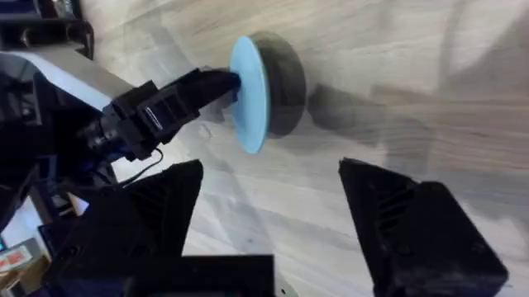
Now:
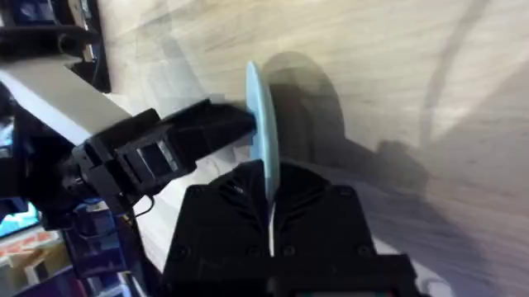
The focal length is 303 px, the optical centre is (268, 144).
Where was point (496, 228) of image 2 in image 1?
[397, 117]
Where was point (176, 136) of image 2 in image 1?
[183, 90]
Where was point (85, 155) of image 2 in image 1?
[113, 112]
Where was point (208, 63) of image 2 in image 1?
[196, 44]
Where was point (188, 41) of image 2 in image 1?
[177, 28]
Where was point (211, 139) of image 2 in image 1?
[208, 94]
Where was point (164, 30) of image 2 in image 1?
[153, 22]
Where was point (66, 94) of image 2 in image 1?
[86, 73]
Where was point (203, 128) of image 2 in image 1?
[202, 86]
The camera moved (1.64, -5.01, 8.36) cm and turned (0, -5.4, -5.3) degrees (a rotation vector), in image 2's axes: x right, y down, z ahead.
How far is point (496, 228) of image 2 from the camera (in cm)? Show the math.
Match in image 1: (397, 117)
Lens distortion: small
With the camera's turn undone = (397, 117) rotated by (0, 5.4, 5.3) degrees = (434, 130)
Shift in y = 130 - 228 = -98 px
Pixels from centre = 130 - 144 = -14 px
Depth = (focal length * move down - pixels from centre * move ahead) / shift = (303 * (-5.01) - (-14) * 8.36) / (-98) = (-1518.03 - (-117.04)) / (-98) = -1400.99 / (-98) = 14.3 cm
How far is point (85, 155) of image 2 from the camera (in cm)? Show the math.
Match in image 1: (113, 112)
Lens distortion: small
With the camera's turn undone = (113, 112) rotated by (0, 5.4, 5.3) degrees = (151, 101)
Shift in x = 151 - 85 = 66 px
Pixels from centre = 151 - 268 = -117 px
Depth = (focal length * move right - pixels from centre * move ahead) / shift = (303 * 1.64 - (-117) * 8.36) / 66 = (496.92 - (-978.12)) / 66 = 1475.04 / 66 = 22.3 cm
